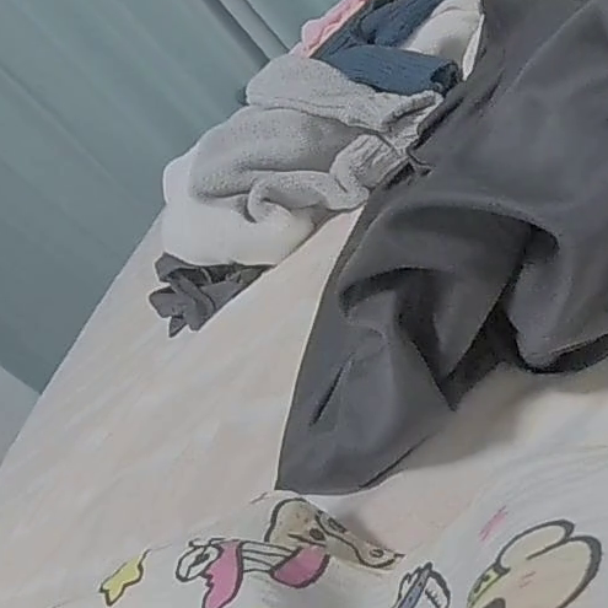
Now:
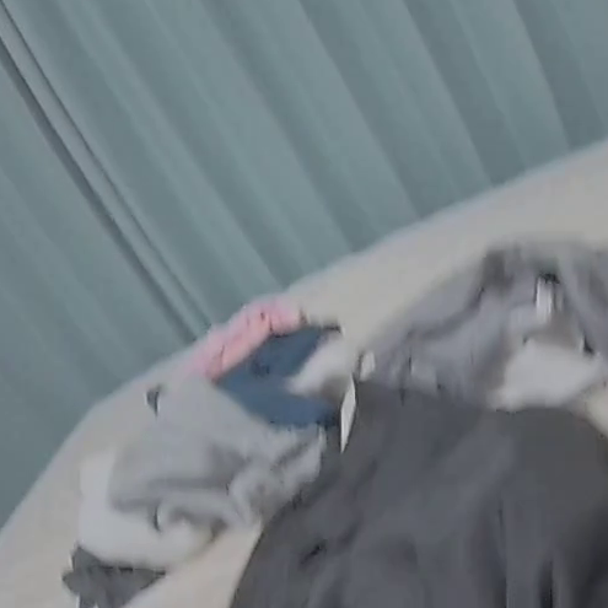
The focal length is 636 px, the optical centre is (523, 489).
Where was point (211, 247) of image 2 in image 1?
out of view
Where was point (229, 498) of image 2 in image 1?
[330, 175]
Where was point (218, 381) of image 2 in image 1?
[314, 55]
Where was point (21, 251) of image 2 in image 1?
[104, 25]
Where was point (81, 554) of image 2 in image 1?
[167, 263]
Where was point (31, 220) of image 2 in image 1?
out of view
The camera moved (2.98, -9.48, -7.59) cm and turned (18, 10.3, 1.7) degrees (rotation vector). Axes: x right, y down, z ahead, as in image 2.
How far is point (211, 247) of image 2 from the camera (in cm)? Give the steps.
In image 1: out of view, so can't triangulate
Estimated depth ≈ 139.8 cm
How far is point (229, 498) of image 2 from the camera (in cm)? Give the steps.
In image 1: (330, 175)
Lens distortion: too large to triangulate
Estimated depth ≈ 52.9 cm
